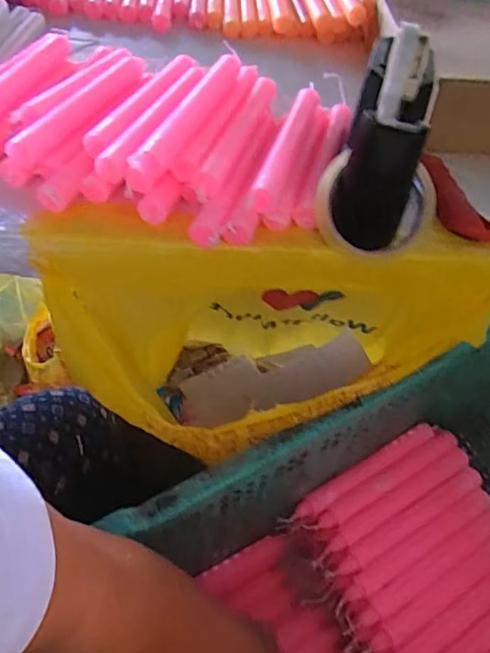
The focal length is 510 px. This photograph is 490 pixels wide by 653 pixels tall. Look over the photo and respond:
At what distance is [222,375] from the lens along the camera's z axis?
0.57 m

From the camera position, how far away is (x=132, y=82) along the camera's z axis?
0.51 meters

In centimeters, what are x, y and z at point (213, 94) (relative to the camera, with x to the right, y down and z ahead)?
(-2.9, -21.0, 46.1)

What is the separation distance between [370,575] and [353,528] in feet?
0.16

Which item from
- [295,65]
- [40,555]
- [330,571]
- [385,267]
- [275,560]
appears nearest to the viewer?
[40,555]

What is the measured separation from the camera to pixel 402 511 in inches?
22.07

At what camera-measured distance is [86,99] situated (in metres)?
0.47

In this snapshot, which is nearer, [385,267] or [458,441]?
[385,267]

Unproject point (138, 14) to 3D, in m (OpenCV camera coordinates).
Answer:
(-0.154, -0.449, 0.733)

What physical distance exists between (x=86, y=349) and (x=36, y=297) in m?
0.48

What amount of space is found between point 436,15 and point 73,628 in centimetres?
73.5

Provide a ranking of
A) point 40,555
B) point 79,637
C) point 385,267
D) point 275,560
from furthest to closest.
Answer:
point 275,560, point 385,267, point 79,637, point 40,555

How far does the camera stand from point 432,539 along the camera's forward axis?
1.784 ft

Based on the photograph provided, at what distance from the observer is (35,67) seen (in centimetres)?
50.2

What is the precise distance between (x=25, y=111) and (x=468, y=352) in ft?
1.55

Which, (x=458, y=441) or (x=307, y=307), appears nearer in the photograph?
(x=307, y=307)

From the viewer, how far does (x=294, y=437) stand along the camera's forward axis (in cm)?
43.9

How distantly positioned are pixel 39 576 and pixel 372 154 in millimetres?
326

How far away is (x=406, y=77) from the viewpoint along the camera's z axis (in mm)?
381

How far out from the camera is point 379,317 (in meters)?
0.48

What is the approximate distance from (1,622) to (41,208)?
30.2 centimetres

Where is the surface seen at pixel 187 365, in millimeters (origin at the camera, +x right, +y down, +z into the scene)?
(-65, 44, 572)

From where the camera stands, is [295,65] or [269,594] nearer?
[269,594]
